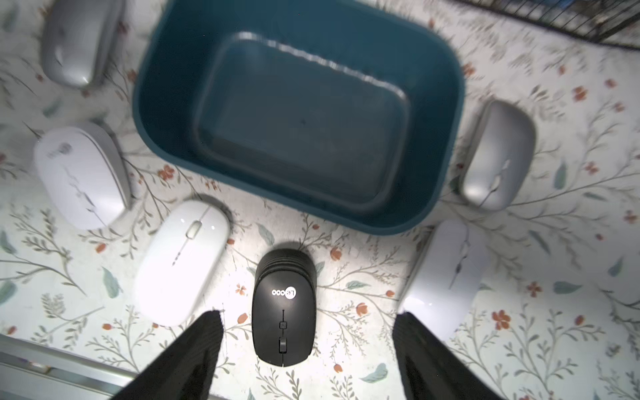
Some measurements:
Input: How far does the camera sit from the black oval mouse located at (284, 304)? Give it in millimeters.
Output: About 183 mm.
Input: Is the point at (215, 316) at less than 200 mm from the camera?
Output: yes
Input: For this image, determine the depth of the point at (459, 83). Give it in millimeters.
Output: I'd say 173 mm.
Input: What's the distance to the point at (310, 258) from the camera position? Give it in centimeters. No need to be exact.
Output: Estimated at 22 cm.
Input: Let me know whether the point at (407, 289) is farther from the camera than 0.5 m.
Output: no
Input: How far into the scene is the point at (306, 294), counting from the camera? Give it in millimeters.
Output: Roughly 186 mm from the viewpoint.
